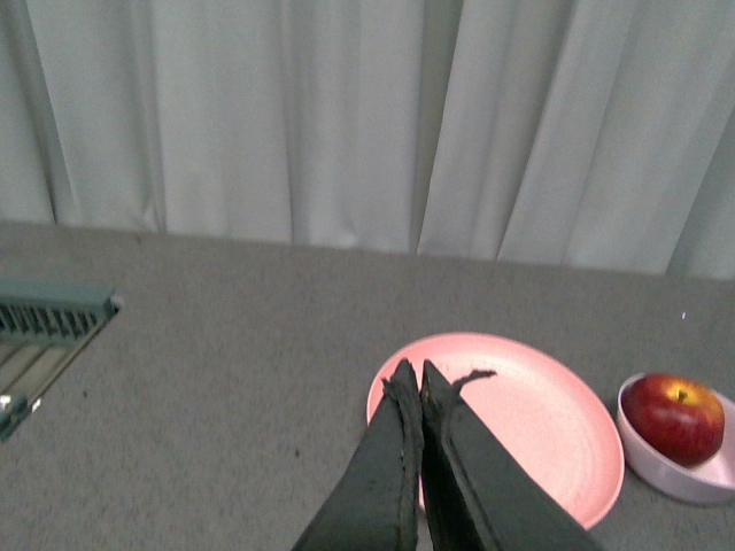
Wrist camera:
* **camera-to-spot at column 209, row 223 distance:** 756 millimetres
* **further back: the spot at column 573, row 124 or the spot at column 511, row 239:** the spot at column 511, row 239
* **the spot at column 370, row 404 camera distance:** 426 millimetres
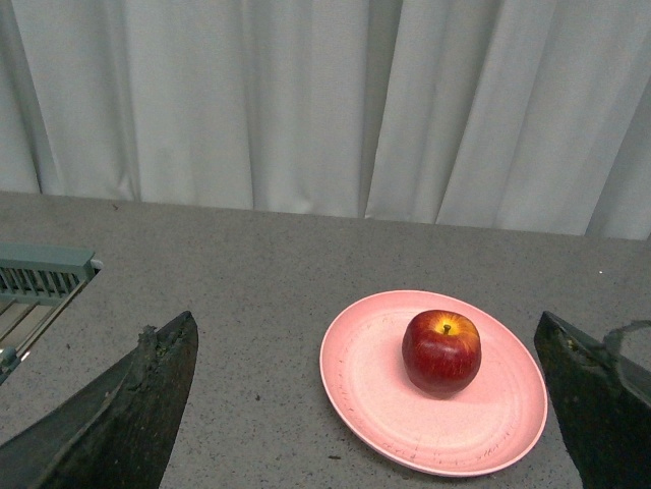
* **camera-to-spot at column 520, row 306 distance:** 551 millimetres
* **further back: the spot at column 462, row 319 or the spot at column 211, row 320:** the spot at column 211, row 320
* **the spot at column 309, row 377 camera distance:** 432 millimetres
